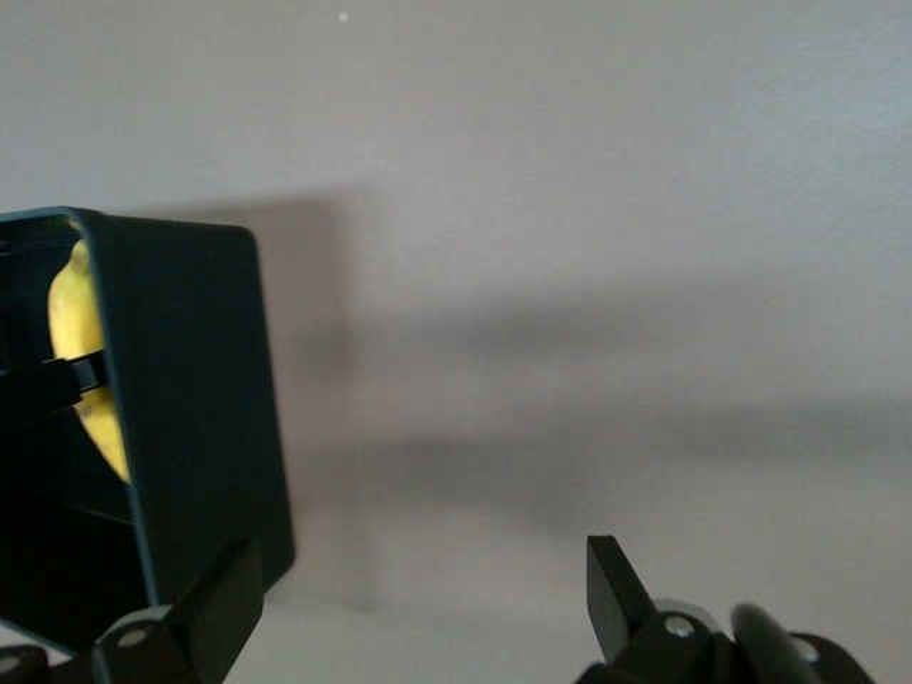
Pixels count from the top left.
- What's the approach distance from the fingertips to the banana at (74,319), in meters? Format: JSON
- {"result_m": 0.159}
